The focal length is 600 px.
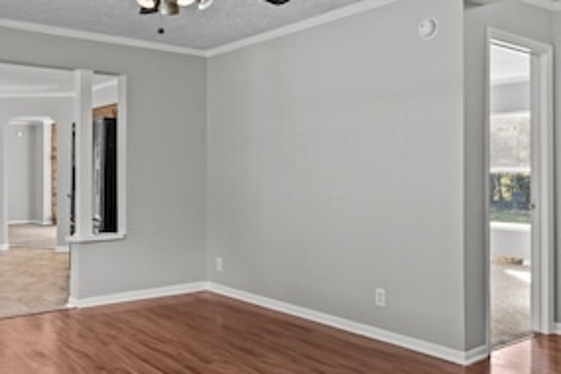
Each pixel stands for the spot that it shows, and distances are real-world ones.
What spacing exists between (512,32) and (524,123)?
4.02 metres

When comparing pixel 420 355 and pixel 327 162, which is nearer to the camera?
pixel 420 355

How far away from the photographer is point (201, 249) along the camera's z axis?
615cm

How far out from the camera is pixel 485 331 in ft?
13.9

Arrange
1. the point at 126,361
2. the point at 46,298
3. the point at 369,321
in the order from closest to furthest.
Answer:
1. the point at 126,361
2. the point at 369,321
3. the point at 46,298

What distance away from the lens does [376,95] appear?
4.53 metres

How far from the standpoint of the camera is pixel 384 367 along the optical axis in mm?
3909

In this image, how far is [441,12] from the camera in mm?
4076

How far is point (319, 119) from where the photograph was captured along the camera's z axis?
5.01 metres

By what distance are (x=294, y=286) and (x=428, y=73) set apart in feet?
7.00

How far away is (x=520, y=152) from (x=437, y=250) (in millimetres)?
4584

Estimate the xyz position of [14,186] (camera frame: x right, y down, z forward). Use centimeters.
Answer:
(-552, -2, 1196)

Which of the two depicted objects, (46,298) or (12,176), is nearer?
(46,298)

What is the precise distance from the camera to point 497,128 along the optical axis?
328 inches

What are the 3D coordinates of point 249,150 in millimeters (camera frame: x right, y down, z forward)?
(-316, -348, 5711)

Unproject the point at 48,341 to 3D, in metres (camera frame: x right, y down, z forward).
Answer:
(-1.68, 1.11, 4.21)

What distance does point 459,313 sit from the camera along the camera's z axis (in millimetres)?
4041

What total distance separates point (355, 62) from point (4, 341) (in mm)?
3324

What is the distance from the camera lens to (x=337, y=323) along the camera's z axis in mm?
4834

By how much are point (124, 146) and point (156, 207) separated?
2.21ft

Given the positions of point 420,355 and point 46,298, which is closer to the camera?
point 420,355

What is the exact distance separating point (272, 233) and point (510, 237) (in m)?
3.78

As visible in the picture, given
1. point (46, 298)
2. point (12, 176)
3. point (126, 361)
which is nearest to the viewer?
point (126, 361)
